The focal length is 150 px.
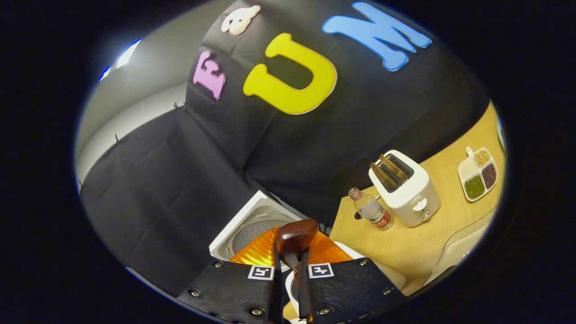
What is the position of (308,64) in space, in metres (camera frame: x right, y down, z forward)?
(0.058, -0.349, 0.334)

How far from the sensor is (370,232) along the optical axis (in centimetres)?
38.2

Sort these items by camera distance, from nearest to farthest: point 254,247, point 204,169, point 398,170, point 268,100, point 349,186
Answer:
point 254,247
point 398,170
point 268,100
point 349,186
point 204,169

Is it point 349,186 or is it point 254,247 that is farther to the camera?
point 349,186

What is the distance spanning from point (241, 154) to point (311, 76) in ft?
1.597

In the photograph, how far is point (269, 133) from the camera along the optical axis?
0.571 m

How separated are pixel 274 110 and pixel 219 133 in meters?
0.328

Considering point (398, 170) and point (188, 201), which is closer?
point (398, 170)

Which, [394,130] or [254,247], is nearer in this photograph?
[254,247]

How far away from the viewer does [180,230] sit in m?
0.625

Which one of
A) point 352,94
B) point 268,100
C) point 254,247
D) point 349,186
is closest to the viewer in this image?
point 254,247

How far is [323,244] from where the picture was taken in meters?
0.098

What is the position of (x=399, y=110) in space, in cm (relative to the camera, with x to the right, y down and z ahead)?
(32.6, -18.5, 30.2)

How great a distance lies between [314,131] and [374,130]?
0.678ft

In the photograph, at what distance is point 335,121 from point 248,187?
514 mm

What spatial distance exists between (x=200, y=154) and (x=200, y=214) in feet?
1.403

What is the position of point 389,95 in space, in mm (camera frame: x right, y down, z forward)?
(287, -227, 294)

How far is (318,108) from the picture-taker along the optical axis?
0.425 m

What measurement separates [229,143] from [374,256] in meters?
0.779

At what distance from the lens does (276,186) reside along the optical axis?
2.248 feet

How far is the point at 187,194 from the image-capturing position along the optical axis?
74.2 cm

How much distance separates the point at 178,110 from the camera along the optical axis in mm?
656

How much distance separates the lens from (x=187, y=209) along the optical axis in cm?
70.5
